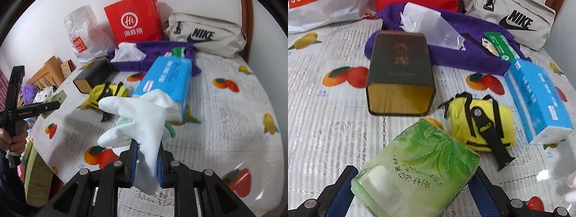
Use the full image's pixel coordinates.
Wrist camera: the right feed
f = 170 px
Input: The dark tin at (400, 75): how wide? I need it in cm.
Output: Around 7.5 cm
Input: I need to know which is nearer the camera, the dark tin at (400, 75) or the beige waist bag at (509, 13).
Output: The dark tin
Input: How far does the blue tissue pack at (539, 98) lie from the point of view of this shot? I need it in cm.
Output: Around 22.1 cm
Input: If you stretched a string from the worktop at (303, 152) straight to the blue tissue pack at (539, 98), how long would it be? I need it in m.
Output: Around 0.350 m
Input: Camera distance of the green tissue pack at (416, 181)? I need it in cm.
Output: Around 9.2 cm
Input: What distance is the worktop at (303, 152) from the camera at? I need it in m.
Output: Around 0.186 m
